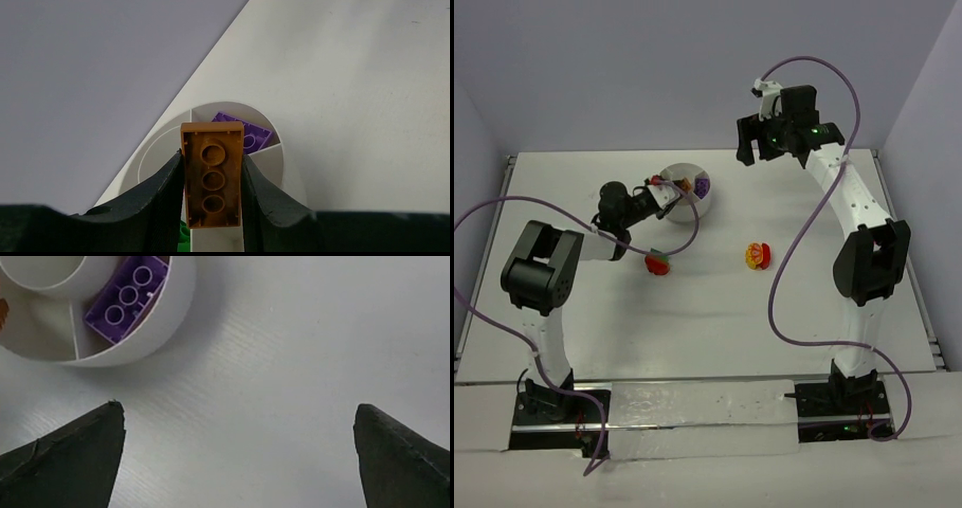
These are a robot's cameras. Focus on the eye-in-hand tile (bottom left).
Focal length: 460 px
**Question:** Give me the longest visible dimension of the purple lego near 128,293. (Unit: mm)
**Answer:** around 65 mm

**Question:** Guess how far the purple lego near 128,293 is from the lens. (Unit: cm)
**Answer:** Somewhere near 31.1 cm.

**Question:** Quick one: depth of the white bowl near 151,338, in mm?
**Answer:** About 321 mm from the camera.

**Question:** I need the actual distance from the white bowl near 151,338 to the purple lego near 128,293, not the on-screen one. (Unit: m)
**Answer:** My estimate is 0.035 m.

